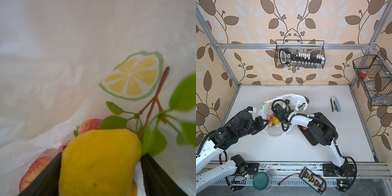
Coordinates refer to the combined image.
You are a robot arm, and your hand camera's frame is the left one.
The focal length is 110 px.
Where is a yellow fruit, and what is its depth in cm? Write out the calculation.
Location: (100, 161)
Opposite edges: (61, 162), (138, 162)
Size in the image = 138 - 61 = 77 px
True size ≈ 5.3 cm
Depth = focal length * true size / size in the image = 110 * 5.3 / 77 = 7.6 cm
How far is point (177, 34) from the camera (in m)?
0.142
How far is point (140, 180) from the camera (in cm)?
9.9
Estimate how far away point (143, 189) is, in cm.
9.5
